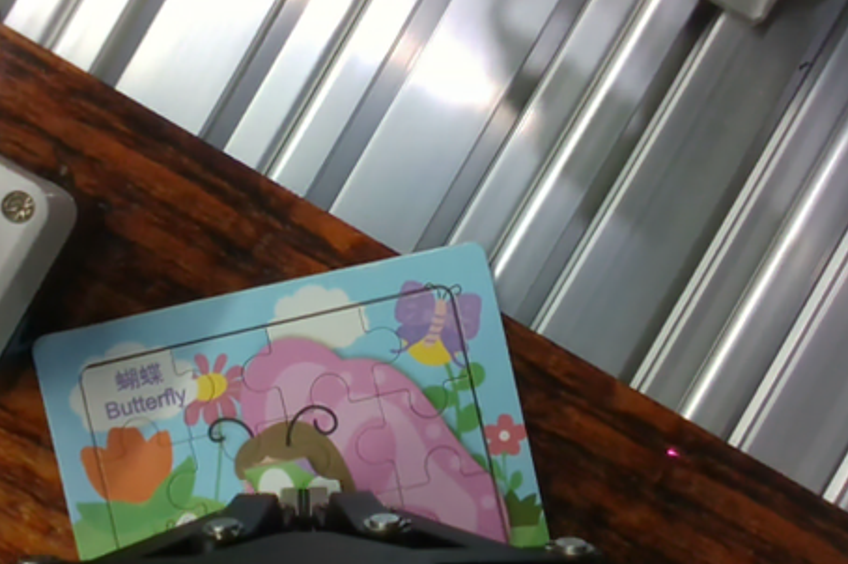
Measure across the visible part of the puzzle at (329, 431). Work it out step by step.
Actual size ≈ 14.7 cm
Edge pixels: (65, 489), (514, 391)
Apparent size = √((514 − 65)² + (489 − 391)²) = 460 px
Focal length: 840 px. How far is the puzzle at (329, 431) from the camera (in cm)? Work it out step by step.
Depth = focal length × actual size / apparent size = 840 × 14.7 / 460 = 26.8 cm
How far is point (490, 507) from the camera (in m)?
0.274
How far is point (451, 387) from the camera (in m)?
0.273
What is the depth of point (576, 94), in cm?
28.1
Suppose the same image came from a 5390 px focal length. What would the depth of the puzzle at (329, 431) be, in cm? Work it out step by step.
Depth = focal length × actual size / apparent size = 5390 × 14.7 / 460 = 172.2 cm
